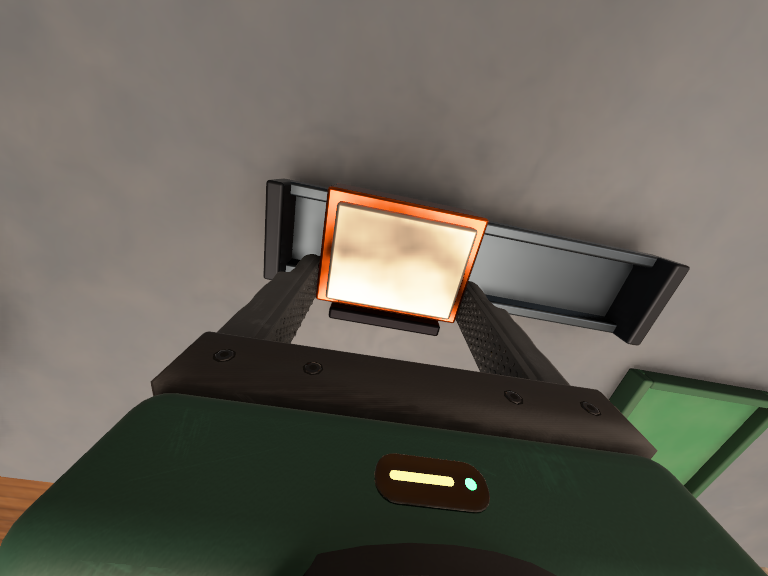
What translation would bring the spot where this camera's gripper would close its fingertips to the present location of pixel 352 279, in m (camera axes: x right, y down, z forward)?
(-0.022, -0.003, -0.027)

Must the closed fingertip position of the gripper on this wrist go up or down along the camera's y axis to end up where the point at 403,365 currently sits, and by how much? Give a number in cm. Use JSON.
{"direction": "down", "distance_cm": 2.3}

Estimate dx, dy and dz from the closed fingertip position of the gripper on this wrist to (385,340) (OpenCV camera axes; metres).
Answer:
(-0.003, 0.047, 0.055)

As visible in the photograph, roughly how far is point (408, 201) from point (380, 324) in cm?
7.4

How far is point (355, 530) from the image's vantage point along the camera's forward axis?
0.038m

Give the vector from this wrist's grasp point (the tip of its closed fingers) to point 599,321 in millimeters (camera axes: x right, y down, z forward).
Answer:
(153, 27, 18)

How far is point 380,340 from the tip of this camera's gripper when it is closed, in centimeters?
7.3

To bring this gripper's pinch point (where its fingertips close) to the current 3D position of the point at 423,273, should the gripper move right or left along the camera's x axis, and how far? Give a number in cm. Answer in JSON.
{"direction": "right", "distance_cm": 1.8}

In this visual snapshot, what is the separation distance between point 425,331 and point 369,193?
88 millimetres

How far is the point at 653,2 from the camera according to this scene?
0.154 meters

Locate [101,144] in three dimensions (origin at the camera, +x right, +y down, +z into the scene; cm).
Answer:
(-18.4, -9.3, 18.2)

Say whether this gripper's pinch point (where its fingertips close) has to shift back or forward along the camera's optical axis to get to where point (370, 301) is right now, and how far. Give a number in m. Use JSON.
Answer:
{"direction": "back", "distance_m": 0.021}

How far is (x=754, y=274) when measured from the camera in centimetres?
21.6

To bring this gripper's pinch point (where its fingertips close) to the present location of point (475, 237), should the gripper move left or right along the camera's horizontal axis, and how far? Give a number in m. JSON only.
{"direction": "right", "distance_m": 0.045}

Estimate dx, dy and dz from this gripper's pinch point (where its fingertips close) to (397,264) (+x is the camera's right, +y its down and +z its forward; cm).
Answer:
(0.4, -1.1, -3.0)

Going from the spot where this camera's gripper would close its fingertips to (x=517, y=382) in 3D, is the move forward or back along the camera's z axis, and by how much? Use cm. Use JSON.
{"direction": "back", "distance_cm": 10.9}

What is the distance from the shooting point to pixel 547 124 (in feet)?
0.581

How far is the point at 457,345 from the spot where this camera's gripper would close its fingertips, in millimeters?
97

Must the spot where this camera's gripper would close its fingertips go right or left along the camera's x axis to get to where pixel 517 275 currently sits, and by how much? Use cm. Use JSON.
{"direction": "right", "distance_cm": 9.4}

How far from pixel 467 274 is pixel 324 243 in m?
0.085
